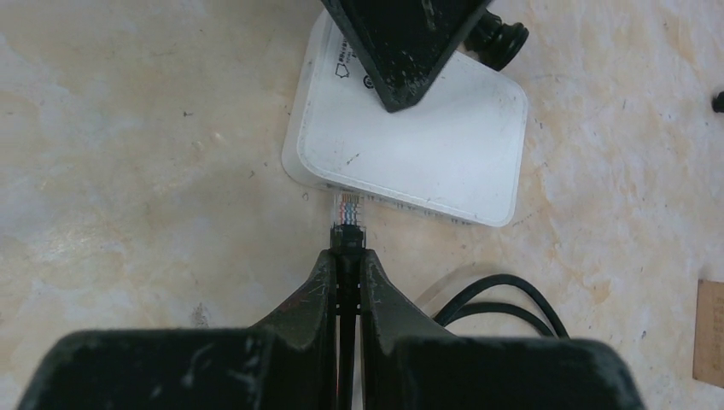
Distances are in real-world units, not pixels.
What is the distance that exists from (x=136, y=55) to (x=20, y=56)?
3.1 centimetres

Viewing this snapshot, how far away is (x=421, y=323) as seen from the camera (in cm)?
7.8

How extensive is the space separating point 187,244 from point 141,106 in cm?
5.0

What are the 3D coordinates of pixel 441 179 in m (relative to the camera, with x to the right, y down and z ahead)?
(0.032, -0.011, 0.150)

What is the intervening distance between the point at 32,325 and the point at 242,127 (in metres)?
0.091

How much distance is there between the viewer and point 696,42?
0.942 ft

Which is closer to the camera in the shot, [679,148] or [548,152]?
[548,152]

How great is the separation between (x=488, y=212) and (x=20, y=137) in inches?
6.63

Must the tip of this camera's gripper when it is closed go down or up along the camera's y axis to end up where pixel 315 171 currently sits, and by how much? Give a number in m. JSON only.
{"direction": "up", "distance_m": 0.033}

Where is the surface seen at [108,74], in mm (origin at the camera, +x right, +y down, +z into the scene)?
(-84, -44, 121)

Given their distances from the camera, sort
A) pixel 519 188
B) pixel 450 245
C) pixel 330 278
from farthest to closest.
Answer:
pixel 519 188 > pixel 450 245 > pixel 330 278

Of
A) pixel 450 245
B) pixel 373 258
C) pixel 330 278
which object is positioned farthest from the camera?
pixel 450 245

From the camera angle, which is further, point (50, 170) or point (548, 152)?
point (548, 152)

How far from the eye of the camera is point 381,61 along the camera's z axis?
117 mm

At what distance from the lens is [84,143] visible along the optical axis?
0.118 metres

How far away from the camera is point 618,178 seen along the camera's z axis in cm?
24.0

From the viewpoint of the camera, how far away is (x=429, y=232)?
0.175 m

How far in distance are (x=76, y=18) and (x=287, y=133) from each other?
0.247 feet

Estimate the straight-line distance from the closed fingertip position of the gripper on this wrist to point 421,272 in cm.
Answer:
4.1

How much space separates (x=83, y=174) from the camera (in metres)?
0.118

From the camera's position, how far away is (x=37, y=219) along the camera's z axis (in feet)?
0.369

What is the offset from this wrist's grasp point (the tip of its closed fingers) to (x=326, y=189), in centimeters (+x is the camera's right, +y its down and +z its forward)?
(-1.1, -2.8, 0.4)

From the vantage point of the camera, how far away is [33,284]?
0.367ft

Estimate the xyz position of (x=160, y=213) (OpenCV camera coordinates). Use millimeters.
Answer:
(-70, 2, 127)

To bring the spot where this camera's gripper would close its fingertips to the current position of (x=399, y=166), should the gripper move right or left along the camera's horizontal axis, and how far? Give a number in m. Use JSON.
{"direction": "right", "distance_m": 0.018}

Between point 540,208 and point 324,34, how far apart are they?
0.151m

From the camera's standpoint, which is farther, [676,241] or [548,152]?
[676,241]
